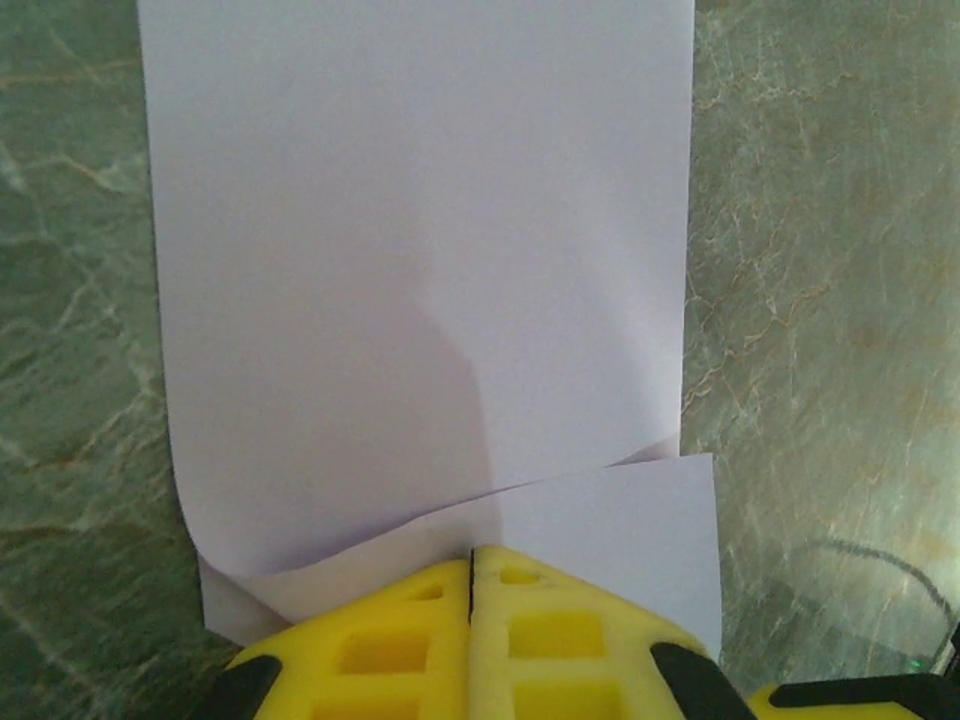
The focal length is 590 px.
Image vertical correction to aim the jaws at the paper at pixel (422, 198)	up
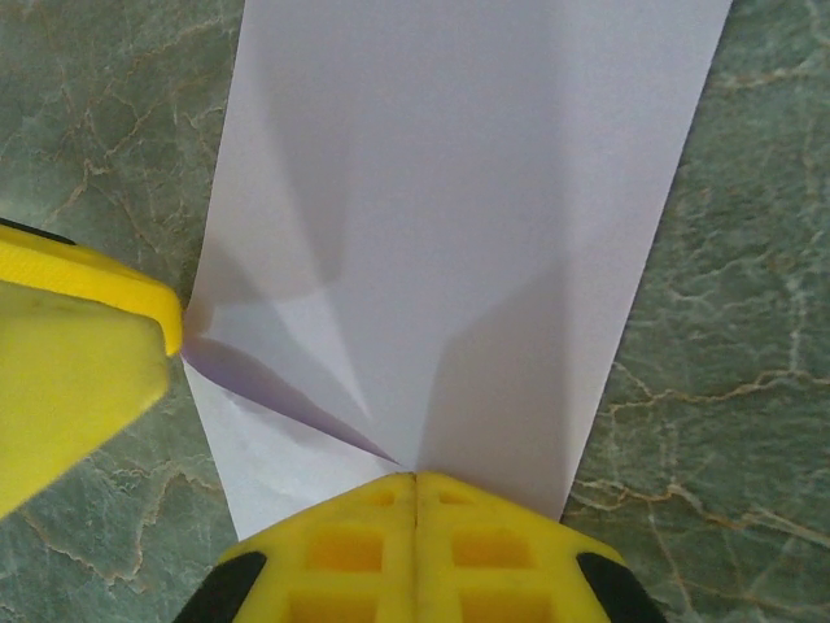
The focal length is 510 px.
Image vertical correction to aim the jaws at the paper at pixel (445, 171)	up
